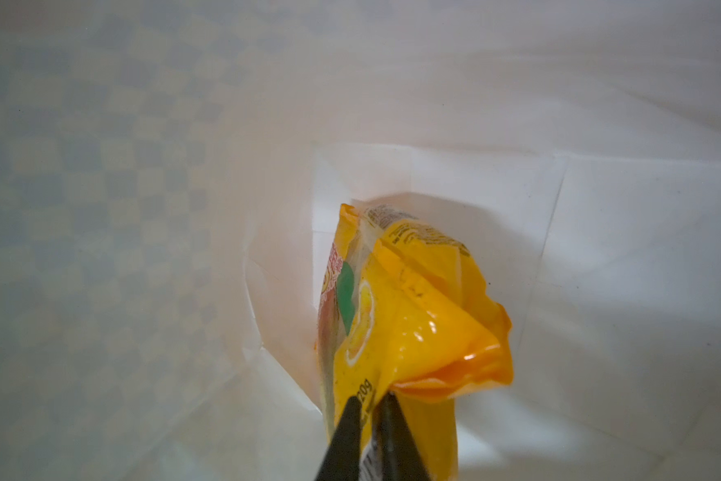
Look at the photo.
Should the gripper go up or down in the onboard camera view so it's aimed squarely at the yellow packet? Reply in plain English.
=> In image space, the end effector points at the yellow packet after moving up.
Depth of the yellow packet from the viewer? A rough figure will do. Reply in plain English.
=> The camera sees the yellow packet at a depth of 8cm.
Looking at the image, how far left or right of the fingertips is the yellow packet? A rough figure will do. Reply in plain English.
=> For the fingers to line up with the yellow packet, the hand should shift 1cm right.
